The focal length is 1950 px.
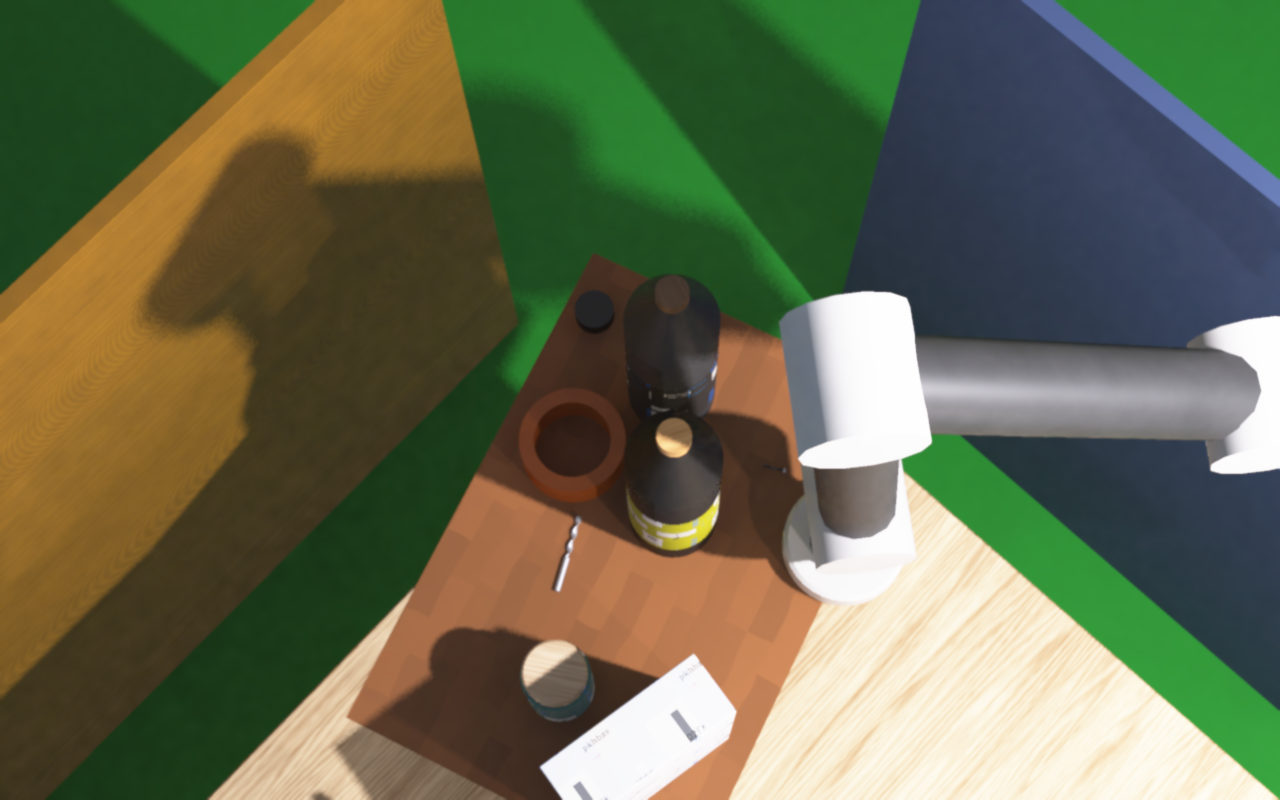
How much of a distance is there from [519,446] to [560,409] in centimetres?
6.0

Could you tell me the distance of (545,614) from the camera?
1918mm

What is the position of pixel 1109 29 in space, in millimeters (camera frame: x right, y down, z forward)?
(732, -578, 3041)

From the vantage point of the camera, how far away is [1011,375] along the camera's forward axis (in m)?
1.371

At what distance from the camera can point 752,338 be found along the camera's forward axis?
6.535 feet

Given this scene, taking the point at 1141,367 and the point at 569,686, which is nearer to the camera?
the point at 1141,367

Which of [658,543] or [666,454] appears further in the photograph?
[658,543]

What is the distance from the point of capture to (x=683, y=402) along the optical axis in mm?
1862

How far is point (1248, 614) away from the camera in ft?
8.357

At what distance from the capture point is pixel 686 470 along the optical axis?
1.676 meters

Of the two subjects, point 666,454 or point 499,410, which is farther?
point 499,410

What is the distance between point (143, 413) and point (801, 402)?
97.5 cm

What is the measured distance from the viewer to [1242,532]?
7.702 ft

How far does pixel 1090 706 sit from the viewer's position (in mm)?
1887

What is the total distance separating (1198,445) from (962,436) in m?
0.640

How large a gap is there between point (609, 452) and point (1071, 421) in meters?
0.612

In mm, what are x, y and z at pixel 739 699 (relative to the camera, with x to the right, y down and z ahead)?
(97, 291, 1893)
